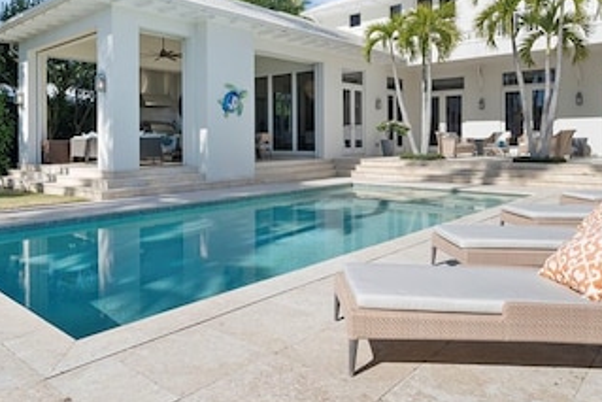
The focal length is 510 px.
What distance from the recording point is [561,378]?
3.21 m

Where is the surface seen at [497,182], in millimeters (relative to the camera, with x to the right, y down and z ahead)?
(5168, -602, 14125)

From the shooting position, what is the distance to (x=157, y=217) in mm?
9364

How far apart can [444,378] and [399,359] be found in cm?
31

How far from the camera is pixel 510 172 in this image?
14112 mm

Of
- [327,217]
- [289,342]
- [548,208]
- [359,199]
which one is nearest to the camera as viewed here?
[289,342]

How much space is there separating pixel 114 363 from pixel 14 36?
13.5 meters

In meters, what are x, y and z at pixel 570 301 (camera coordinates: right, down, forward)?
(1.58, 0.56, 3.27)

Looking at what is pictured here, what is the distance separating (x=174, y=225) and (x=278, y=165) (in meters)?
6.51

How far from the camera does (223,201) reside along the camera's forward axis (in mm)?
10680

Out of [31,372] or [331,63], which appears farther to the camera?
[331,63]

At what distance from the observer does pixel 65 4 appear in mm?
10513

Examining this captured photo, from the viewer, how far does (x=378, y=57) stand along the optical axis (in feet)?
62.9

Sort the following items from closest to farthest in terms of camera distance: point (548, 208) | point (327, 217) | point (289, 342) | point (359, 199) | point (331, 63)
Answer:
point (289, 342), point (548, 208), point (327, 217), point (359, 199), point (331, 63)

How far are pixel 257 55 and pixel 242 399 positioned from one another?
14.2 meters

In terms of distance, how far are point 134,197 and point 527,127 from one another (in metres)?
11.5

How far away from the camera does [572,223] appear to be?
19.6 ft

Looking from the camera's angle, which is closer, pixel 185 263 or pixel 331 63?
pixel 185 263

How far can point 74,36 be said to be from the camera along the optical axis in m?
11.7

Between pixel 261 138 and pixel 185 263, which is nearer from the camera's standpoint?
pixel 185 263

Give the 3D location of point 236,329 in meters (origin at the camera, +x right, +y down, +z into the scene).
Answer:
(-0.47, 0.88, 3.73)

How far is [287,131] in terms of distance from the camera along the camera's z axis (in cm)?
1813

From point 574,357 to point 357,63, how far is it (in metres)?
15.9
